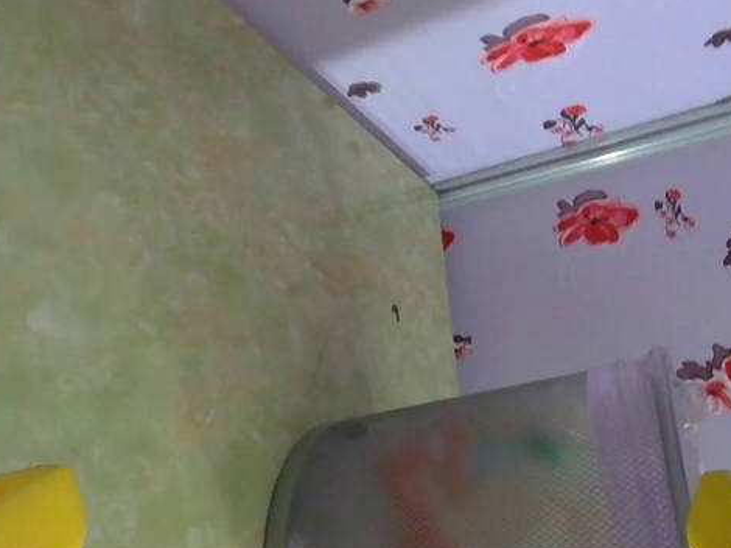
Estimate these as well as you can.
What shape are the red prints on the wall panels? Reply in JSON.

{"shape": "flower"}

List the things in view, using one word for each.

Container, panels, surface, gripper

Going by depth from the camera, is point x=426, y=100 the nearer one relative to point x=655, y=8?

No

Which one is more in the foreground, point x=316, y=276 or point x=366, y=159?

Point x=316, y=276

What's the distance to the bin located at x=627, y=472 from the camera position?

26.3 centimetres

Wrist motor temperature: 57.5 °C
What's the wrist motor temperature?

57.5 °C

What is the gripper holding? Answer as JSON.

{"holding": null}

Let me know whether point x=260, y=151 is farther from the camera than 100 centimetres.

No

